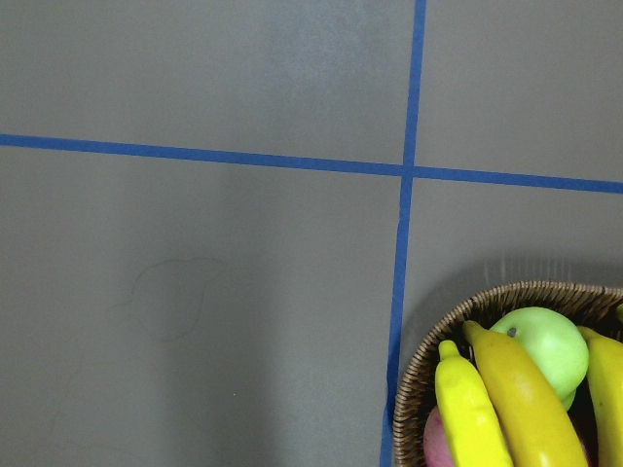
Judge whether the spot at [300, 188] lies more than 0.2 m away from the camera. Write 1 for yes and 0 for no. 1
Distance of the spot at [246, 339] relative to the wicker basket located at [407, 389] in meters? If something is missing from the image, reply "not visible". 0.141 m.
